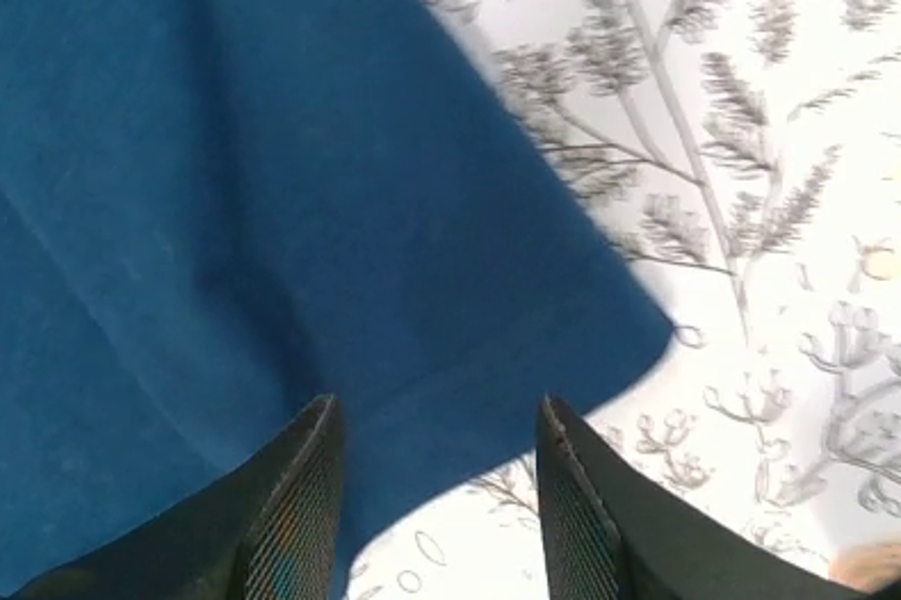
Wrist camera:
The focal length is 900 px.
How far in front of the tool tip does the navy cloth at [108, 163] sit along the approach axis, ignoring sideways offset? In mm, please. Use a full sentence.
Answer:
Projected onto the approach axis, the distance from the fingertips to the navy cloth at [108, 163] comes to 51 mm.
The gripper must shift which way to line up with the navy cloth at [108, 163], left or right? Use a full sentence.
Answer:
With respect to the fingers, the navy cloth at [108, 163] is located on the left.
